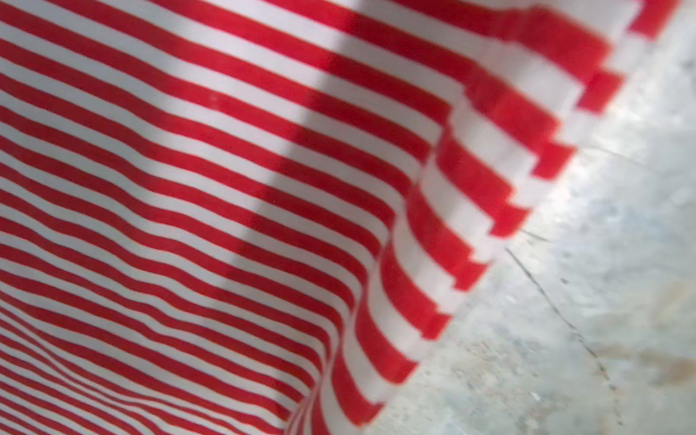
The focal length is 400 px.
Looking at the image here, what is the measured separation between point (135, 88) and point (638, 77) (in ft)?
0.416

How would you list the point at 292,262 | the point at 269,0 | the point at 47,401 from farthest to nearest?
the point at 47,401, the point at 292,262, the point at 269,0

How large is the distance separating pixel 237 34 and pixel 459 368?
0.380 feet

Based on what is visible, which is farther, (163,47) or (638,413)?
(638,413)

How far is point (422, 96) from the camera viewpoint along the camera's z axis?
106mm

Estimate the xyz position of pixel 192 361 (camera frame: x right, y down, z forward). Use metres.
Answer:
(-0.060, 0.051, 0.143)

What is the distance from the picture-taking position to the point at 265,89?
4.23 inches

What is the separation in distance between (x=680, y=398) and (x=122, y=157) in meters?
0.184

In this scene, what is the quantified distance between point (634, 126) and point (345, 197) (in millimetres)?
71

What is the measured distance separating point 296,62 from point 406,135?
3.3cm

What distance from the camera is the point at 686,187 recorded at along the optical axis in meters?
0.112

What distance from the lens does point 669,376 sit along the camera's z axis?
13.0 centimetres

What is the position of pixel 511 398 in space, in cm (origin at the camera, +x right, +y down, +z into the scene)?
(5.3, 5.7, 13.8)

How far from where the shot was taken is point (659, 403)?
134 mm

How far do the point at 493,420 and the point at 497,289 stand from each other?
4.9 centimetres

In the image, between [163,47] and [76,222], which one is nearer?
[163,47]

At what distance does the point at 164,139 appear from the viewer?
114 mm

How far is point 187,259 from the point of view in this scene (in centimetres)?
12.8

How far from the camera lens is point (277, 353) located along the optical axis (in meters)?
0.139

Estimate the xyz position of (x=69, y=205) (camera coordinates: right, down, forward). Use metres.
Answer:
(-0.094, -0.004, 0.124)

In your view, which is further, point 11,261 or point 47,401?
point 47,401

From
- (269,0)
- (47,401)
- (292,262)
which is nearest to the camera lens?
(269,0)

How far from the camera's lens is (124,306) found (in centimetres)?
13.7
